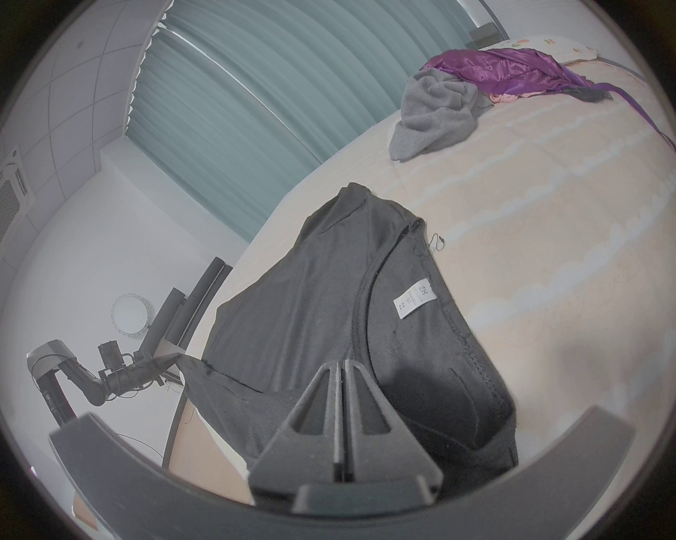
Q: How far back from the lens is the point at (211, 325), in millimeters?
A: 545 millimeters.
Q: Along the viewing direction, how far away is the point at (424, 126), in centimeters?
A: 23 centimeters.
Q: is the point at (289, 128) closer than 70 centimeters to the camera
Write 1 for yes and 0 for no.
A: 0
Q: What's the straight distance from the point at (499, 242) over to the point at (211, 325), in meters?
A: 0.75 meters.
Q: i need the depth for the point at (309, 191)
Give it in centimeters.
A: 72 centimeters.
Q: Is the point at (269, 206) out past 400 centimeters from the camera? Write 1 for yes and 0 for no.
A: 0
